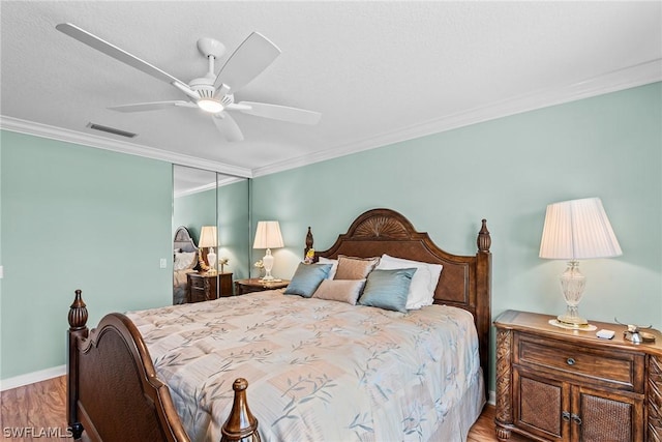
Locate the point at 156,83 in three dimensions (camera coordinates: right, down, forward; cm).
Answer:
(-125, -99, 226)

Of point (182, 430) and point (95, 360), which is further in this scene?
point (95, 360)

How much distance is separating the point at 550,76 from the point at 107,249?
4.54 m

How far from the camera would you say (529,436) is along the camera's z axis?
2059mm

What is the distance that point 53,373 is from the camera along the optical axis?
3.21 m

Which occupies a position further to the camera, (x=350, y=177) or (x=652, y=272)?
(x=350, y=177)

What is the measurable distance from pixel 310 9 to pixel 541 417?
9.09ft

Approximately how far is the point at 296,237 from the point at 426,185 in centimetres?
204

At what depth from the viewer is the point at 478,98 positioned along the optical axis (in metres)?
2.58

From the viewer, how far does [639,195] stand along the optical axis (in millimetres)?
2117

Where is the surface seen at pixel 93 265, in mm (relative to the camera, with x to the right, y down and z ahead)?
(-2634, 493, 3486)

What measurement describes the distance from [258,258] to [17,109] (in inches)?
126

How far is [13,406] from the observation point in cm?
264

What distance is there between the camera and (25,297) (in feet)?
10.1

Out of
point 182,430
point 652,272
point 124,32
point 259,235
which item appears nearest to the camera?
point 182,430

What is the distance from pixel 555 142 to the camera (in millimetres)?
2445

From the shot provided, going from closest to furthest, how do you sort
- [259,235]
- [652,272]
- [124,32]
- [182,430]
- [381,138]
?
[182,430] → [124,32] → [652,272] → [381,138] → [259,235]

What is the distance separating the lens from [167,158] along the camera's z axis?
4.08m

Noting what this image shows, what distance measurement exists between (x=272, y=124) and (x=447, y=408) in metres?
2.76

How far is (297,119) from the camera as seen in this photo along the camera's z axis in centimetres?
220

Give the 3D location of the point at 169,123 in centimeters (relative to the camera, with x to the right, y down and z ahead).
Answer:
(-159, -95, 308)

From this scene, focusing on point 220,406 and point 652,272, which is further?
point 652,272

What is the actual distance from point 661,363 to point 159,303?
4.57m
